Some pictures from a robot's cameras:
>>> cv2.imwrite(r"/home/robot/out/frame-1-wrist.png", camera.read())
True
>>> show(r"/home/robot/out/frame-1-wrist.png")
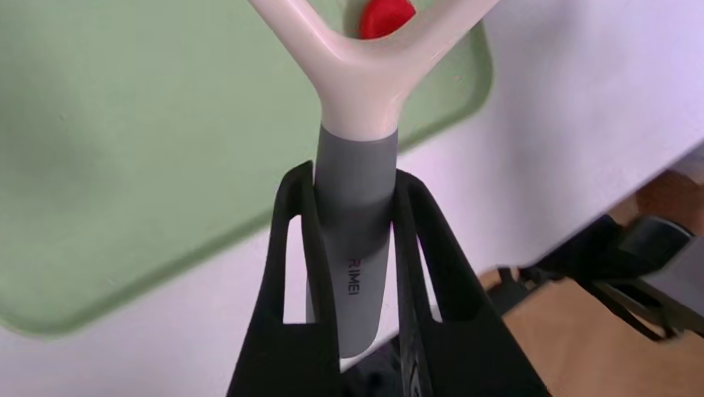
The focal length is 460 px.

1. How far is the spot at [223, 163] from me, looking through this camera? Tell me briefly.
Roughly 29.5 centimetres from the viewpoint.
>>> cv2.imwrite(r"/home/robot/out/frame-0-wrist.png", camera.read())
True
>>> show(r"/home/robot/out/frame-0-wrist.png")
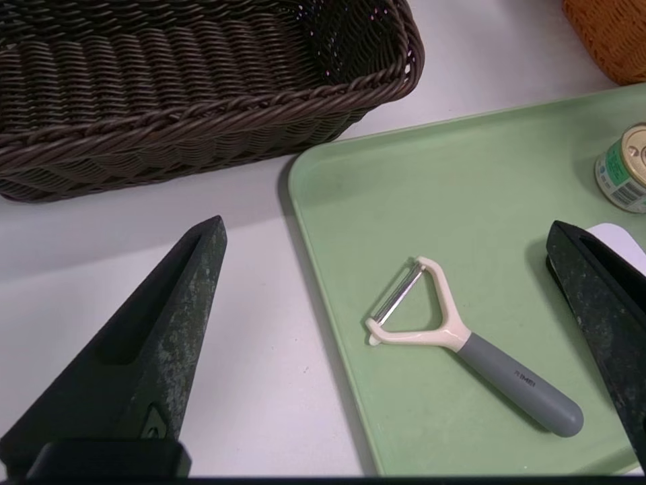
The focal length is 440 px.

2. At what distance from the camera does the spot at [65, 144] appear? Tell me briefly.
About 20.5 centimetres.
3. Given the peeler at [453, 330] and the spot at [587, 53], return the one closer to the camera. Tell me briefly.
the peeler at [453, 330]
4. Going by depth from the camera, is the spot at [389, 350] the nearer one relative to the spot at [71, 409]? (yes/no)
No
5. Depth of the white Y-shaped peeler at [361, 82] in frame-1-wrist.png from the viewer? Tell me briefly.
9.5 centimetres.
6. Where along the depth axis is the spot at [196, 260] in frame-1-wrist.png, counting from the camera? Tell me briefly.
Around 29.6 centimetres.
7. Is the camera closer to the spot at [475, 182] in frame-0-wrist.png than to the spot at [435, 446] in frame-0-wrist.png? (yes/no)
No
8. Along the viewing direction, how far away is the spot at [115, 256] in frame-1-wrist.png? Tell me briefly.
It's roughly 27.1 centimetres from the lens.
